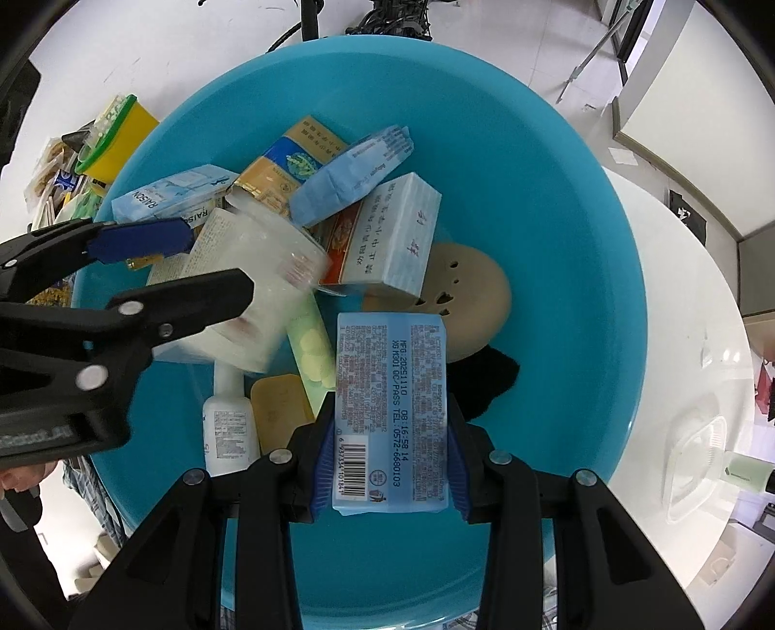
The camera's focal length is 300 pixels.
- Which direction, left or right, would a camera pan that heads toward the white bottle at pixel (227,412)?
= left
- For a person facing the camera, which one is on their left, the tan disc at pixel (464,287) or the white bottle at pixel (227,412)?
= the tan disc
